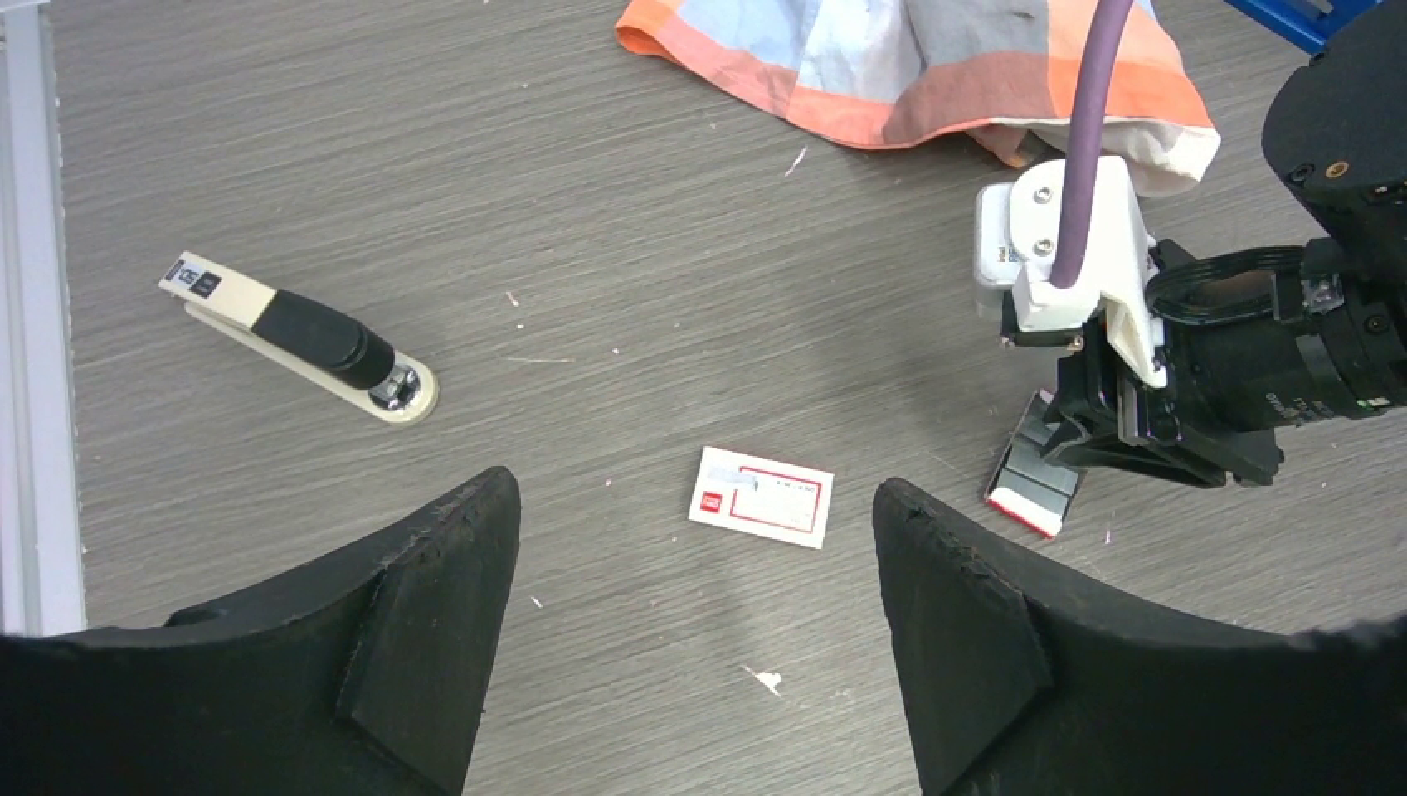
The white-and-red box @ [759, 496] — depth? Roughly 36 cm from the viewpoint.
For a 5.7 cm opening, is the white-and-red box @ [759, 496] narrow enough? Yes
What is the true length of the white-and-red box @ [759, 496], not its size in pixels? That's around 7 cm.
